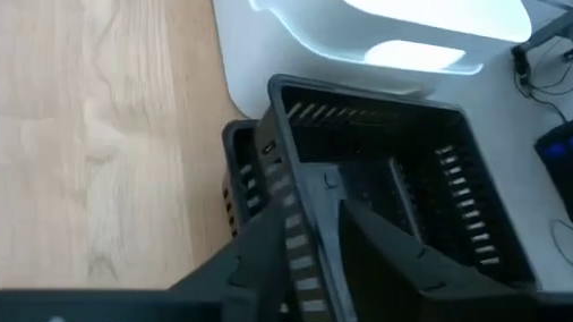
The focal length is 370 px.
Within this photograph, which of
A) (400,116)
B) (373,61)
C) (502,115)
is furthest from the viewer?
(502,115)

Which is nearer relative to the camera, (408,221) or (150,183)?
(150,183)

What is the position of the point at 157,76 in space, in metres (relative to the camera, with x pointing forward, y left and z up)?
(0.205, 0.073, 0.048)

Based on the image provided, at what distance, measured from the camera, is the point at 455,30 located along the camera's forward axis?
154 mm

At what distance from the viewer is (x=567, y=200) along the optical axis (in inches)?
68.98

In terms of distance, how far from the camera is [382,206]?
0.698 ft

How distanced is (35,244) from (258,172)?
0.100 metres

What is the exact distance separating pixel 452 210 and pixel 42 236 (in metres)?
0.209

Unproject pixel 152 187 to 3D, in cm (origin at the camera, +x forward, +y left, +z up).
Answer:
(18.1, 6.7, -1.3)

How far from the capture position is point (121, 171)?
177 mm

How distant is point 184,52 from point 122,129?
0.063 metres

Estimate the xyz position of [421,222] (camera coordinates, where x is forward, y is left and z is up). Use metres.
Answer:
(0.223, -0.081, -0.037)

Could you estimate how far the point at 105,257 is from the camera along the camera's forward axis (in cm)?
16.1

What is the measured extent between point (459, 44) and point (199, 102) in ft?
0.450

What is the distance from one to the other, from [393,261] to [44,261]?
0.147m

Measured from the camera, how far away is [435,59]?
0.185 meters

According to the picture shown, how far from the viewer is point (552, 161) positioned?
1806mm

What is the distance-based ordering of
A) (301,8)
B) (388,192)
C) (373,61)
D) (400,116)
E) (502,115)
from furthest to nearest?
(502,115) > (388,192) > (400,116) > (373,61) > (301,8)

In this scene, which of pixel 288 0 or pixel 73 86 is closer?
pixel 288 0

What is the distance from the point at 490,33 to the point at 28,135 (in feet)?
0.722

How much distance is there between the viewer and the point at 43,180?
16.1cm

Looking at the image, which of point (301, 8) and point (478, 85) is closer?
point (301, 8)

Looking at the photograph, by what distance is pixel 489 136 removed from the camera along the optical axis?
67.34 inches
